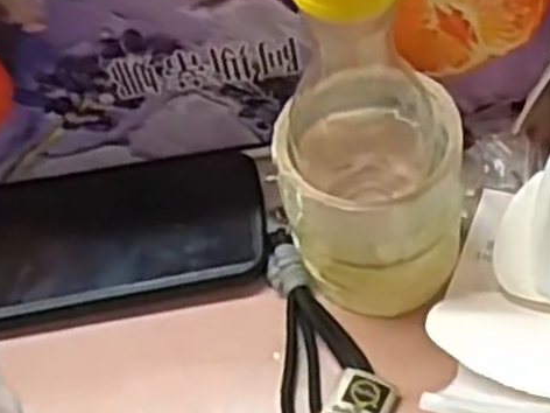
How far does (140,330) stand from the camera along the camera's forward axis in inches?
18.47

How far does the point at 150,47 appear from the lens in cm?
45.3

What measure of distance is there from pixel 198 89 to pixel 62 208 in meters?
0.135

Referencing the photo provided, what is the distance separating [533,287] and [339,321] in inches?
3.77

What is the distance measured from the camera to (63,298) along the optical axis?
1.566ft

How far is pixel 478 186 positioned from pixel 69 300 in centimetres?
21.7

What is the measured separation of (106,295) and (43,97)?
0.102 meters

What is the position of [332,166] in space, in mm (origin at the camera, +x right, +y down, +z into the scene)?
(30, -20, 463)

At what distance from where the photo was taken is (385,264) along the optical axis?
1.366ft

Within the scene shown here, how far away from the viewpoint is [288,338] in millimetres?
448

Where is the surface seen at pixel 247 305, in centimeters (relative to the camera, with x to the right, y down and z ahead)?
(-1.2, 4.9, 46.7)

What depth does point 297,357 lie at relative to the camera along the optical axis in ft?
1.456

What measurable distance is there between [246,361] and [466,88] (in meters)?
0.194

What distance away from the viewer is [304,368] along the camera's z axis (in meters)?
0.442

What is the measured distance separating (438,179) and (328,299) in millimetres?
95

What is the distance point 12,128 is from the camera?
496mm

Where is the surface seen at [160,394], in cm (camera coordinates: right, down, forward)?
(-5.2, 8.9, 45.3)

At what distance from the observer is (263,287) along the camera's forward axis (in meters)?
0.474
